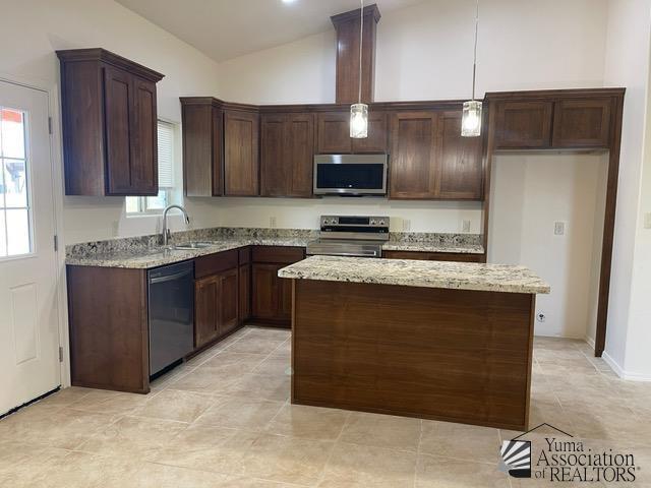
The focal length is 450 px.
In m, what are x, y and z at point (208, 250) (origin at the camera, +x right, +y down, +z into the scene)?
(-1.03, 0.06, 3.96)

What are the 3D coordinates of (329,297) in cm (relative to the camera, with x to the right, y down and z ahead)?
(2, 35, 291)

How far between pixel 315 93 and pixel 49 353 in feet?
12.1

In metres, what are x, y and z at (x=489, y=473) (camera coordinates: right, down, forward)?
(0.84, 1.17, 2.29)

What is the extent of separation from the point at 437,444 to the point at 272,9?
13.0 ft

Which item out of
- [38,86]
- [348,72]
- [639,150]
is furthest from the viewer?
[348,72]

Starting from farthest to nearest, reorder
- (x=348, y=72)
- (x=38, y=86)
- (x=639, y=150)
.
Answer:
(x=348, y=72)
(x=639, y=150)
(x=38, y=86)

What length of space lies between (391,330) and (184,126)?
10.5 feet

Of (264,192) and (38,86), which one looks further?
(264,192)

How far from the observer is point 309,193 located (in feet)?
16.4

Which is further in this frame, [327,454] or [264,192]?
[264,192]

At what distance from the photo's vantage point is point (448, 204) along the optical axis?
16.2 feet

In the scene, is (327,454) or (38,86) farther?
(38,86)

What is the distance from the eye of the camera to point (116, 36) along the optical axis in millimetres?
3650

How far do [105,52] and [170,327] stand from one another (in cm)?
201

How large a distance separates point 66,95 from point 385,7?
3.30m

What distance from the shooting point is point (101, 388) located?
3.25 meters

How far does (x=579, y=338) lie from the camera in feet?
15.3

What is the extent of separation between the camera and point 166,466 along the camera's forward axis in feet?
7.61

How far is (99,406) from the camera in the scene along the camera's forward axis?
298 cm

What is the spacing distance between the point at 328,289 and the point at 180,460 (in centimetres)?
127

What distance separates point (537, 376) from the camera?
3.62 metres

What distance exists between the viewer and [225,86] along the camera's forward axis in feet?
17.8
